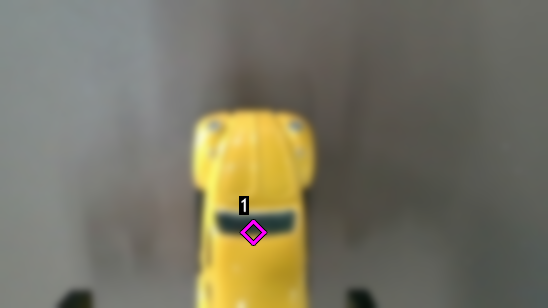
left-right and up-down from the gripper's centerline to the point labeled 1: 1.2 cm right, then 2.9 cm up
